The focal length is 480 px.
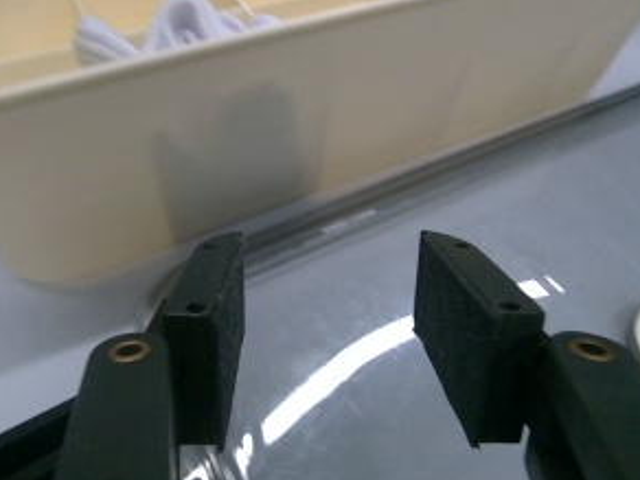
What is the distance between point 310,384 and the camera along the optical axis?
0.463ft

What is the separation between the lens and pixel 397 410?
139mm

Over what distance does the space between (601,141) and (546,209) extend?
0.188 feet

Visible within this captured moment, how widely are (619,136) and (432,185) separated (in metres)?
0.099

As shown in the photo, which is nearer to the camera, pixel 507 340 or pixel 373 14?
pixel 507 340

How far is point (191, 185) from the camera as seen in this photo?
144 millimetres

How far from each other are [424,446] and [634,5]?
0.188 meters

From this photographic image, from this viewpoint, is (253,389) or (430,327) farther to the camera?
(253,389)

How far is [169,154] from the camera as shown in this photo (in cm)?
13.0

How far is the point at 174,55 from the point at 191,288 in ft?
0.202

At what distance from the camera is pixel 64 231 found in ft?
0.437

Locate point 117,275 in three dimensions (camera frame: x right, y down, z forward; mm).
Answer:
(-70, 12, 158)

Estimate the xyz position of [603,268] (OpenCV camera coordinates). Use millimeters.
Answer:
(102, 10, 178)

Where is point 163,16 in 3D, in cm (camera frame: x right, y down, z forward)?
(-4.5, -6.5, 13.4)

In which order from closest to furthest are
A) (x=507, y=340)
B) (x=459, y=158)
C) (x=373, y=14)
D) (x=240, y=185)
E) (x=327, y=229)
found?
1. (x=507, y=340)
2. (x=373, y=14)
3. (x=240, y=185)
4. (x=327, y=229)
5. (x=459, y=158)

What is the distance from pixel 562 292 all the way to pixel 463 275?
4.11 inches

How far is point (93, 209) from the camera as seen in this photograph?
0.132 meters

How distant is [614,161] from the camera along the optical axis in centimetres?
21.6

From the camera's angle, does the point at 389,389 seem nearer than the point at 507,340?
No

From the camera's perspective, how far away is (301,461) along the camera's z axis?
127mm

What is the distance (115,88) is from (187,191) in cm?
4.4

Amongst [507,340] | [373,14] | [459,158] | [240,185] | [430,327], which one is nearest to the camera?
[507,340]

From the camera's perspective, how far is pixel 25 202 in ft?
0.394
